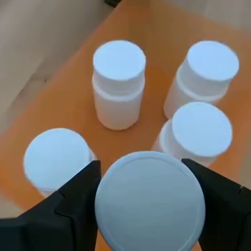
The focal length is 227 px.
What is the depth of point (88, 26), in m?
0.27
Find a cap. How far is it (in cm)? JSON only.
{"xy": [151, 199], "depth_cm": 7.3}
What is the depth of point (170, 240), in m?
0.07
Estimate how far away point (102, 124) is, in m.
0.21
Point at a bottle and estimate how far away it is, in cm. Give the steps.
Pixel: (57, 160)
Opposite edges: (26, 179), (80, 135)
Apparent span = sqrt((80 - 26)**2 + (179 - 135)**2) = 70 px
Actual span ~ 3.7 cm
Distance = focal length * actual span / apparent span = 227 * 3.7 / 70 = 12.0 cm
